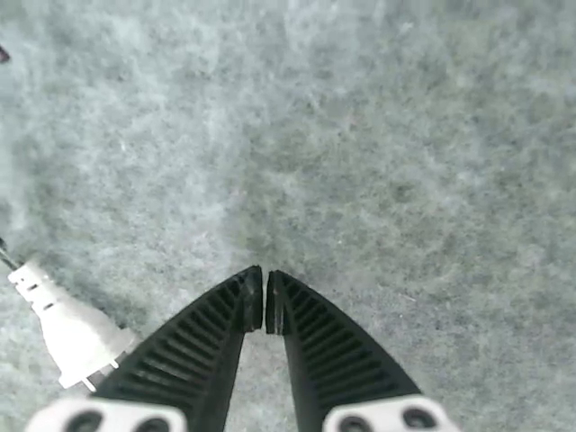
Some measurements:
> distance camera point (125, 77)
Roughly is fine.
4 inches
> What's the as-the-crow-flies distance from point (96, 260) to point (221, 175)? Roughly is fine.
2 inches
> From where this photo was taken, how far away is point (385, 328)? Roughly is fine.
5 inches
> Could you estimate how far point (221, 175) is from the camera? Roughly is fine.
4 inches
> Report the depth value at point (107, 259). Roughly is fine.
5 inches
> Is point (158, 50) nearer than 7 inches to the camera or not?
yes
